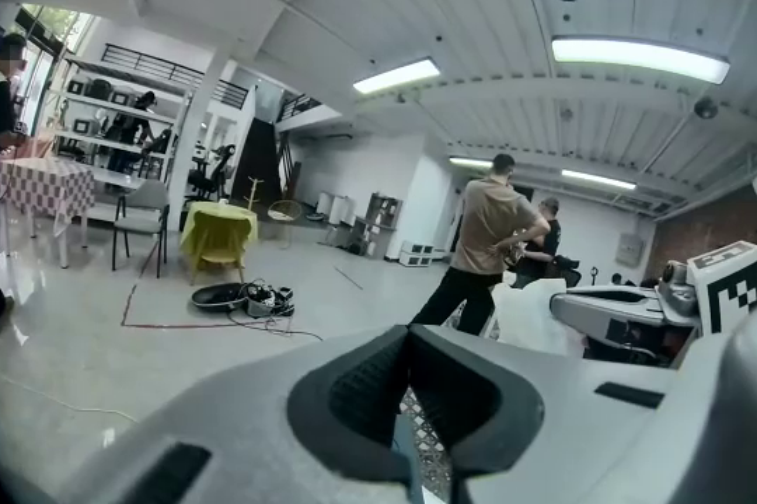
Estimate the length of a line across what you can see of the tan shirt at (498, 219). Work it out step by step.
Physical size ≈ 58.4 cm
Endpoints: (489, 274), (504, 187)
Size in the image = √((504 − 489)² + (274 − 187)²) = 88 px
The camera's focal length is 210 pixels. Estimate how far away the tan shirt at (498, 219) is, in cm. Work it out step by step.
Distance from the camera = focal length × physical size / size in the image = 210 × 58.4 / 88 = 139.4 cm
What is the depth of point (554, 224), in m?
1.895
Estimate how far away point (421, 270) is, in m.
4.366
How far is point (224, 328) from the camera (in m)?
1.149
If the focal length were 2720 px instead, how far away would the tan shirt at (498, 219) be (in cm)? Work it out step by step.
Distance from the camera = focal length × physical size / size in the image = 2720 × 58.4 / 88 = 1805.1 cm
